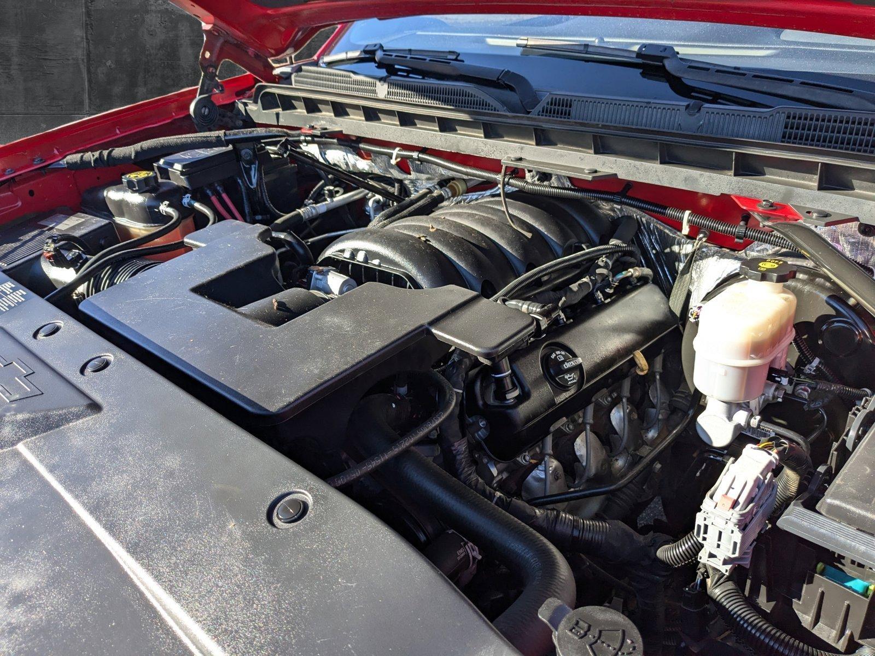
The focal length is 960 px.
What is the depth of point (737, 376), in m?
1.05
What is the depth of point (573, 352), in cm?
122.9
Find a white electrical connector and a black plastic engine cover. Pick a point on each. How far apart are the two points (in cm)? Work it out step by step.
White electrical connector: pixel (737, 509), depth ≈ 94.7 cm
Black plastic engine cover: pixel (297, 347), depth ≈ 101.3 cm
Gap across the image ≈ 47.1 cm
Depth gap = 101.3 − 94.7 = 6.6 cm
Distance = √(gap across the image² + depth gap²) = √(47.1² + 6.6²) = 47.6 cm
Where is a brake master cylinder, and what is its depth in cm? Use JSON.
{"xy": [742, 346], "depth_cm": 103.5}
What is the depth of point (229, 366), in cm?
99.6
